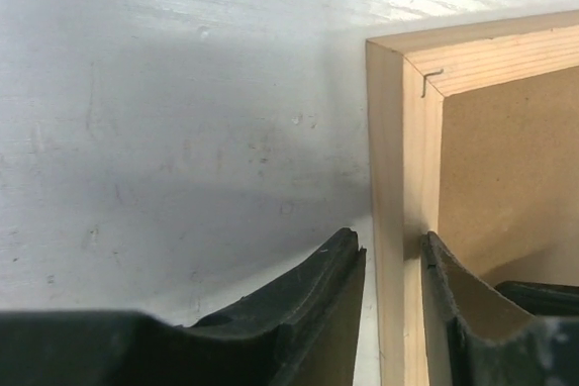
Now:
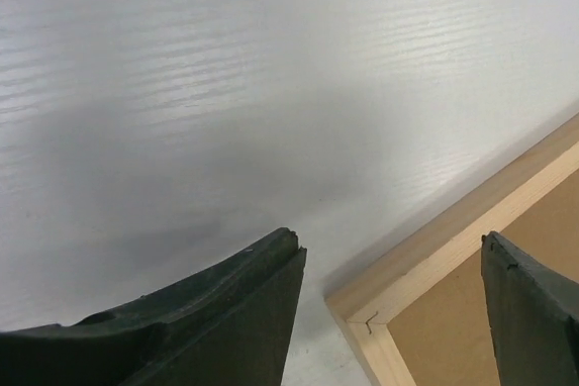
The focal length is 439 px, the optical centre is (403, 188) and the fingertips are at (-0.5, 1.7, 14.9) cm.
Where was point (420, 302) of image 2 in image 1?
[485, 97]
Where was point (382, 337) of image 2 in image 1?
[432, 112]
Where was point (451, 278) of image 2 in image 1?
[524, 92]
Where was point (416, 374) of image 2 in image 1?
[441, 194]
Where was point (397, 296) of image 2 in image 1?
[471, 64]
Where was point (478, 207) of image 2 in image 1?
out of view
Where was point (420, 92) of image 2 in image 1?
out of view
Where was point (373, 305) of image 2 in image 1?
[443, 56]
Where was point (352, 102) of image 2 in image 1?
out of view
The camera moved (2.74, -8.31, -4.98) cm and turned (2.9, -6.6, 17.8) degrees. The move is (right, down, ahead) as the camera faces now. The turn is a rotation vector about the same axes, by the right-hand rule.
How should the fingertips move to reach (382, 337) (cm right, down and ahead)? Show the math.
Match in image 1: (432, 112)
Lens distortion: small
With the camera's turn undone = (432, 112) rotated by (-2.9, 6.6, -17.8) degrees = (461, 121)
Disparity in y = 121 − 337 = -216 px
Pixels from centre = 121 − 188 = -67 px
Depth = (focal length × move down − pixels from centre × move ahead) ÷ disparity = (439 × (-8.31) − (-67) × (-4.98)) ÷ (-216) = (-3648.09 − 333.66) ÷ (-216) = -3981.75 ÷ (-216) = 18.4 cm
Right of the camera = (x − centre x) × depth ÷ focal length = (382 − 403) × 18.4 ÷ 439 = -0.9 cm
Down from the camera = (y − centre y) × depth ÷ focal length = (337 − 188) × 18.4 ÷ 439 = 6.2 cm
From the fingertips = (right, down, depth) − fingertips = (-0.9, 6.2, 18.4) − (-0.5, 1.7, 14.9) = (-0.4, 4.5, 3.5) cm
Between the fingers? no
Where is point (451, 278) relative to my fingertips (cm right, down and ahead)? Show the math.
Match in image 1: (524, 92)
Lens distortion: small
With the camera's turn undone = (524, 92) rotated by (-2.9, 6.6, -17.8) degrees = (545, 71)
Disparity in y = 71 − 278 = -207 px
Pixels from centre = 71 − 188 = -117 px
Depth = (focal length × move down − pixels from centre × move ahead) ÷ disparity = (439 × (-8.31) − (-117) × (-4.98)) ÷ (-207) = (-3648.09 − 582.66) ÷ (-207) = -4230.75 ÷ (-207) = 20.4 cm
Right of the camera = (x − centre x) × depth ÷ focal length = (451 − 403) × 20.4 ÷ 439 = 2.2 cm
Down from the camera = (y − centre y) × depth ÷ focal length = (278 − 188) × 20.4 ÷ 439 = 4.2 cm
From the fingertips = (right, down, depth) − fingertips = (2.2, 4.2, 20.4) − (-0.5, 1.7, 14.9) = (2.7, 2.5, 5.5) cm
Between the fingers? no
